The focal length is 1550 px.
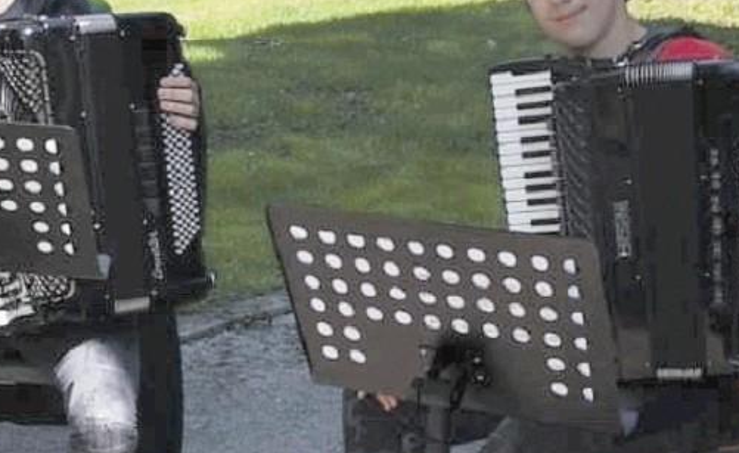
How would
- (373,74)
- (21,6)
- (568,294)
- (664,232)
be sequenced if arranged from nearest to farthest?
(568,294)
(664,232)
(21,6)
(373,74)

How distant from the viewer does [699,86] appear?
2.73 meters

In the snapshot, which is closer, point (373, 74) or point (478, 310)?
point (478, 310)

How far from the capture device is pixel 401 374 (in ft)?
8.45

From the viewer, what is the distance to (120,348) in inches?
132

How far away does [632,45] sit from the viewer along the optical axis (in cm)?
310

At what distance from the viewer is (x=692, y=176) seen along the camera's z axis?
9.14 feet

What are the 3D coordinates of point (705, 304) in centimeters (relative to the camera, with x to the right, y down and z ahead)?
(61, 14, 284)

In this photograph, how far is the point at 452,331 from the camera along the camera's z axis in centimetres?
249

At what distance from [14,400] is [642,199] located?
5.08 ft

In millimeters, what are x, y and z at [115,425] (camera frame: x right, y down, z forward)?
(-525, 413, 3208)

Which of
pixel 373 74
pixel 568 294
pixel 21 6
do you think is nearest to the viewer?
pixel 568 294

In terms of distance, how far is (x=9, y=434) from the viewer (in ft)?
14.0

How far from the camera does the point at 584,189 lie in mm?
2856

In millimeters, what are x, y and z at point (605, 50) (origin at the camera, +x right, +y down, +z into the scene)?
(472, -352, 3135)

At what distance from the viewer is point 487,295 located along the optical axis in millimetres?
2417

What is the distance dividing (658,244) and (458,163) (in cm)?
452

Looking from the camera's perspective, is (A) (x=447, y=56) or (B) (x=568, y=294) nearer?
(B) (x=568, y=294)

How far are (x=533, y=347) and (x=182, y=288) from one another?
1091 millimetres

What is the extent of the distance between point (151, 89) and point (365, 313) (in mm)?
919

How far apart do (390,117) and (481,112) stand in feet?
1.64

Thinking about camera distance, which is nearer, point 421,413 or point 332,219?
point 332,219

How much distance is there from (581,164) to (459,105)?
18.9ft
